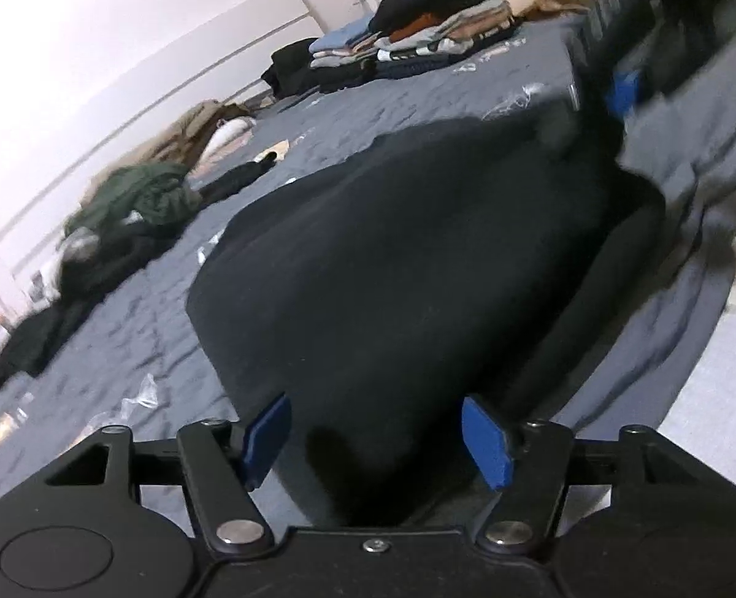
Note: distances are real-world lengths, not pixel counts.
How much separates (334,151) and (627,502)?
0.69m

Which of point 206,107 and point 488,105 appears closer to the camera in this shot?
point 488,105

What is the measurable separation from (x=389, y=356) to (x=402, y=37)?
39.85 inches

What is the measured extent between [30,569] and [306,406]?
0.14m

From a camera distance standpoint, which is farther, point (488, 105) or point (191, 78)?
point (191, 78)

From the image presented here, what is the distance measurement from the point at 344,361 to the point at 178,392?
0.23 metres

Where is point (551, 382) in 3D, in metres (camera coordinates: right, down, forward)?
(0.085, 0.039, 0.200)

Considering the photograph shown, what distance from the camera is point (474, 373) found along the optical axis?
0.17 meters

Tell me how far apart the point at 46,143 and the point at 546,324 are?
6.349ft

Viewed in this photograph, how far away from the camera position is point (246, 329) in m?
0.23

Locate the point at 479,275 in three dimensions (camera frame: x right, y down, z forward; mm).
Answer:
(47, -10, 190)

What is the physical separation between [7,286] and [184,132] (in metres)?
1.06

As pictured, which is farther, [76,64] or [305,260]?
[76,64]

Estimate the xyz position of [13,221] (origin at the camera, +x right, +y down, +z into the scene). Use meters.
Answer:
(-1.452, -0.305, 1.440)

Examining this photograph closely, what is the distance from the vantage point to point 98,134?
4.931ft

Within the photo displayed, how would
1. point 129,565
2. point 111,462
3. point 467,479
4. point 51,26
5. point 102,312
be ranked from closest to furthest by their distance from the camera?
point 129,565, point 111,462, point 467,479, point 102,312, point 51,26

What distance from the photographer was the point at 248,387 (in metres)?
0.21

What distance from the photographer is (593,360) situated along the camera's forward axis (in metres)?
0.21

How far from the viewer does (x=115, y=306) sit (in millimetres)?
652

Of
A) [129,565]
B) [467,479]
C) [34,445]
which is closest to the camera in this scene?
[129,565]

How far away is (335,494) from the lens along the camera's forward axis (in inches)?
6.43

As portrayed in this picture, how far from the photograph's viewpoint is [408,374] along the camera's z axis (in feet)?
0.57

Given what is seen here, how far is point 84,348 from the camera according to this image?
580 millimetres
